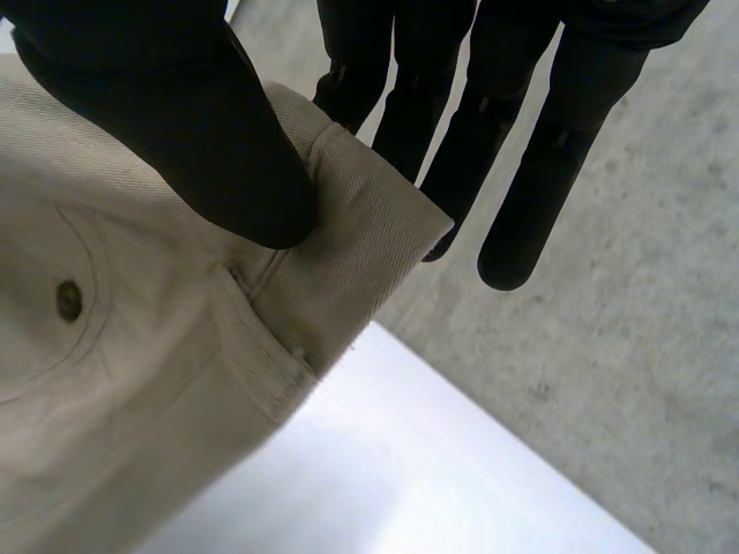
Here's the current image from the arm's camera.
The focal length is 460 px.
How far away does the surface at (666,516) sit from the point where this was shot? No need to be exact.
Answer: 54 centimetres.
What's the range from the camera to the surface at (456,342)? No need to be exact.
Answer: 65 centimetres.
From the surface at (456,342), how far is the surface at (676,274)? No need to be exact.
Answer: 28 centimetres.
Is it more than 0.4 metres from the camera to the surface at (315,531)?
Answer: No.
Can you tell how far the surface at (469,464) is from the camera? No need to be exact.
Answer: 46 centimetres.
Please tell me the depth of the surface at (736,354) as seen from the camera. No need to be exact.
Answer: 51 centimetres.
